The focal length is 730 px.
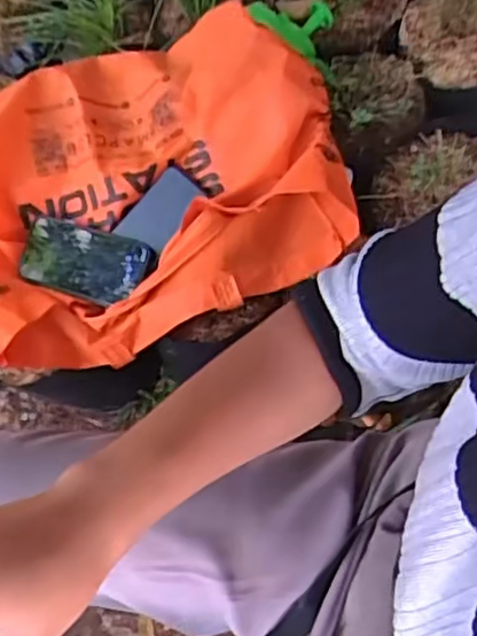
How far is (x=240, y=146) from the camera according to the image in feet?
2.546

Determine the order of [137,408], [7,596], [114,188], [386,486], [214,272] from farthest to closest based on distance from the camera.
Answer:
[137,408], [114,188], [214,272], [386,486], [7,596]

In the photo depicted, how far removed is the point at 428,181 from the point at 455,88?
0.143 m

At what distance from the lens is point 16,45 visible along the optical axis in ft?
3.169

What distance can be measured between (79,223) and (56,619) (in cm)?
57.4

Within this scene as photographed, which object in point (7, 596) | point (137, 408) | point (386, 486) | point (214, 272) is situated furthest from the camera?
point (137, 408)

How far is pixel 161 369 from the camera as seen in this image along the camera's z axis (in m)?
0.890

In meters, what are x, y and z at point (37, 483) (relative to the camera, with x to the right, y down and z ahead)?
(-0.135, 0.111, 0.485)

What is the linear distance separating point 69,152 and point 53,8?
224 millimetres

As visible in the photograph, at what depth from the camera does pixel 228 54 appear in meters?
0.781

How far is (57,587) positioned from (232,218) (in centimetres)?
49.4

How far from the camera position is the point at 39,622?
29.2 centimetres

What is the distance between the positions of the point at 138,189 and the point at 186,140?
2.88 inches

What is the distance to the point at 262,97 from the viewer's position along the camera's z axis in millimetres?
770

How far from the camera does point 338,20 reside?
0.877 meters

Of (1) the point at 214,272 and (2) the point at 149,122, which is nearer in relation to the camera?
(1) the point at 214,272

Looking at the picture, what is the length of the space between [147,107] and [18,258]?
0.217 meters

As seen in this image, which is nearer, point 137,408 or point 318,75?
point 318,75

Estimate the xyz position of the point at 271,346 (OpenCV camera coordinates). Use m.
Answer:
(0.018, 0.016, 0.415)

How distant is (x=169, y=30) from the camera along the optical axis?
923 mm

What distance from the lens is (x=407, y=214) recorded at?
30.74 inches

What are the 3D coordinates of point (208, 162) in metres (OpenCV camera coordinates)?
(-0.032, -0.161, 0.788)

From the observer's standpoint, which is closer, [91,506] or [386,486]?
[91,506]
